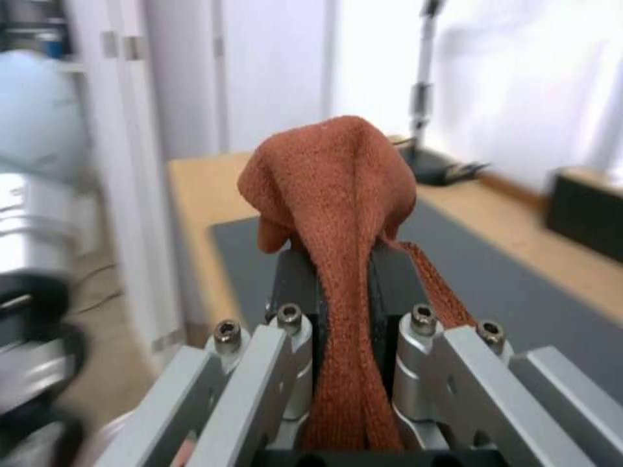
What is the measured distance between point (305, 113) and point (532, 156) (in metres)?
0.773

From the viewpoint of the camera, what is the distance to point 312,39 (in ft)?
3.786

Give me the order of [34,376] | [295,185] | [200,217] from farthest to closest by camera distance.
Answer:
[200,217], [34,376], [295,185]

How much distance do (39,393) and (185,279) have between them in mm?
1059

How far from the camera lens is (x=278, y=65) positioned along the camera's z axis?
1.131m

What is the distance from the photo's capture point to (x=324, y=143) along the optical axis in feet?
0.413

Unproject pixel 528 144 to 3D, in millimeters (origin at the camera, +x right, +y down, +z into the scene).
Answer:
(453, -141, 656)

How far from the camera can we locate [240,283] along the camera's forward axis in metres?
0.391

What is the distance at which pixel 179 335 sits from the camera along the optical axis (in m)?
1.169

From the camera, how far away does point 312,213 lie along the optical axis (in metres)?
0.115

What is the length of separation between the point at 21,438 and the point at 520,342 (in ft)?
1.389

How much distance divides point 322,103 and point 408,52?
0.403 metres

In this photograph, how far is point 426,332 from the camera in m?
0.087

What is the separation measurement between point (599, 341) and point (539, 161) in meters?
0.384

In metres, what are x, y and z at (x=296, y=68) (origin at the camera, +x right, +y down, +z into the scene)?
(-0.055, -0.457, 1.157)

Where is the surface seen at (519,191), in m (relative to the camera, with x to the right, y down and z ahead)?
(0.432, -0.067, 0.654)

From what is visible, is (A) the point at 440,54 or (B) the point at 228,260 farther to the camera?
(A) the point at 440,54

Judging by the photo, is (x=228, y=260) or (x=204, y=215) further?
(x=204, y=215)

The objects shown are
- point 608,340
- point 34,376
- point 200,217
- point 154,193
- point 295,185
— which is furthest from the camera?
point 154,193

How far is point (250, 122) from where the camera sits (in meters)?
1.149

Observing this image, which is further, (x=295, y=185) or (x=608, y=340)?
(x=608, y=340)

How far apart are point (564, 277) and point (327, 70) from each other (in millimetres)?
964

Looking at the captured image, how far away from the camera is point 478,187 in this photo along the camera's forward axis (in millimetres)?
687
